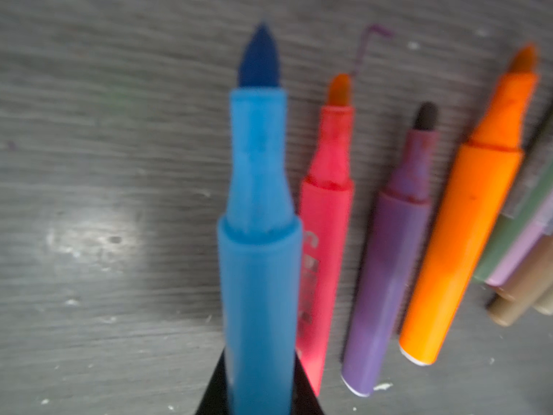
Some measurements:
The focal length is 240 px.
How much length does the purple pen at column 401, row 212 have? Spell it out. One hundred twenty-one millimetres.
